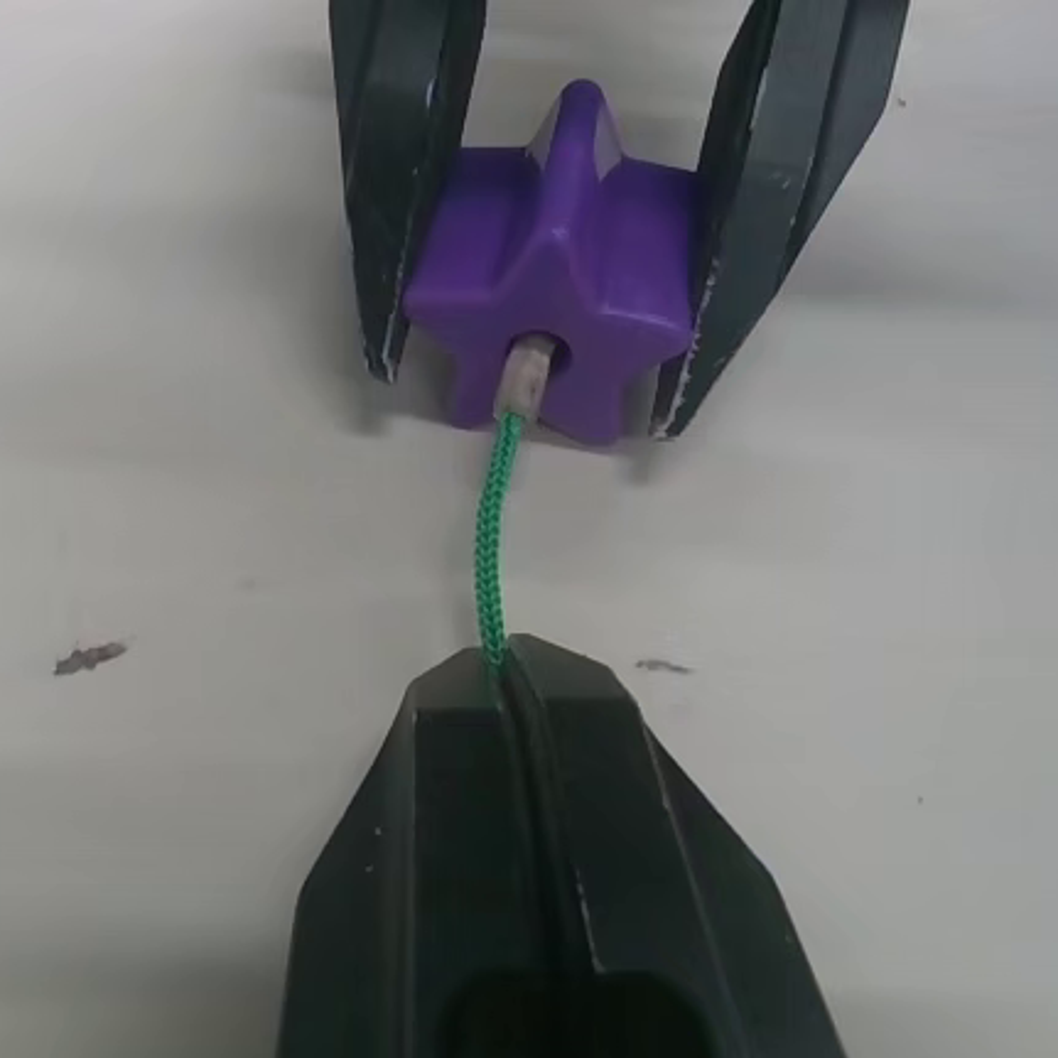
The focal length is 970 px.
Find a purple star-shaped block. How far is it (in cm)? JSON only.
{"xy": [553, 227], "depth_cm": 10.6}
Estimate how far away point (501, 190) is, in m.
0.122
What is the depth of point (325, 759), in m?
0.106
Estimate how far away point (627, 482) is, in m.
0.130
